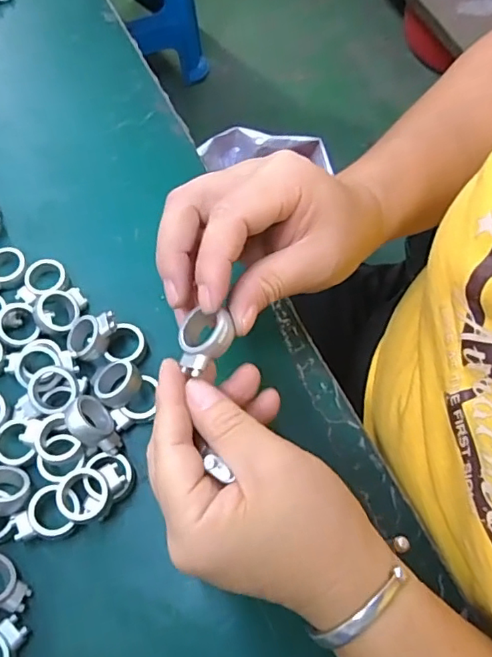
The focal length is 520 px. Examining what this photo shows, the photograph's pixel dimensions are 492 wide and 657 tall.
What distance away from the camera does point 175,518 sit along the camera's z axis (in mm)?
198

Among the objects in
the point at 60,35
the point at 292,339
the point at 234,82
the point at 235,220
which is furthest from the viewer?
the point at 234,82

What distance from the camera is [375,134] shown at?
137.2 cm

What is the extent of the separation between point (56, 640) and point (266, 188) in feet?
0.762

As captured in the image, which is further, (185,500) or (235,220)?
(235,220)

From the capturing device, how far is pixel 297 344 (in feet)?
1.028

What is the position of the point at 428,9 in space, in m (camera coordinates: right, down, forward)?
(0.401, -0.713, 1.254)

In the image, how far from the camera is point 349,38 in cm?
149.0

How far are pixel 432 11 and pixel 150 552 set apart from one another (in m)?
1.372

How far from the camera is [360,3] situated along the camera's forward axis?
154.3cm

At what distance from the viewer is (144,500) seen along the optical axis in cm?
26.9

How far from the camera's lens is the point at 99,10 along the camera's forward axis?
44.5cm

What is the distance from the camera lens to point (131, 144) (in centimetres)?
38.1

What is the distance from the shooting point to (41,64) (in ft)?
1.380

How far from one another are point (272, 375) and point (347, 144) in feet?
3.866

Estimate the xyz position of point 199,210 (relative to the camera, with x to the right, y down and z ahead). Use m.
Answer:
(-0.022, -0.053, 0.237)

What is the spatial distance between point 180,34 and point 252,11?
32.8 cm

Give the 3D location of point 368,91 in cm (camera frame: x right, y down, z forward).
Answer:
(30.5, -60.4, 140.5)

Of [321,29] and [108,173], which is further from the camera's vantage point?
[321,29]

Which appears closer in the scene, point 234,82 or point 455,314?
point 455,314

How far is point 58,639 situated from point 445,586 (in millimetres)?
187

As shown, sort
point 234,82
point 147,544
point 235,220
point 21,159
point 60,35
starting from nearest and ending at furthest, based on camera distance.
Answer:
point 235,220 → point 147,544 → point 21,159 → point 60,35 → point 234,82

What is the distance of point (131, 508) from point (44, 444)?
0.187 ft
